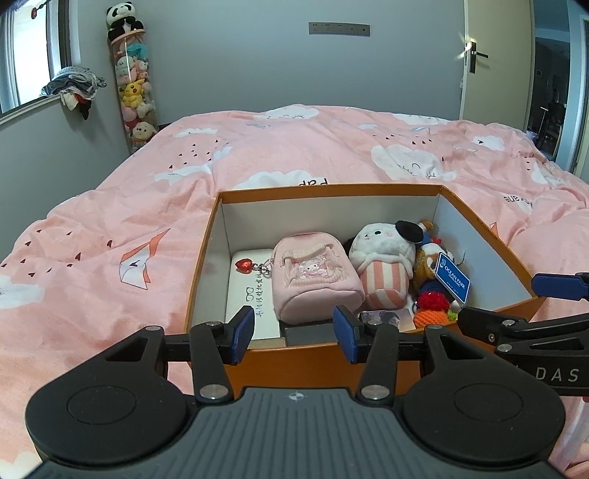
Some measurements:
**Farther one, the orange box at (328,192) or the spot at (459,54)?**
The spot at (459,54).

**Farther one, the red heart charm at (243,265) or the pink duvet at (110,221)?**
The pink duvet.

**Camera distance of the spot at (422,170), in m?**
Approximately 0.524 m.

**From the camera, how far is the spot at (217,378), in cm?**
Approximately 6.5 cm.

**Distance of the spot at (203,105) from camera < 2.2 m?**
Yes.

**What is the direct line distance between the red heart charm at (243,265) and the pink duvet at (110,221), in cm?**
Approximately 26.8 cm.

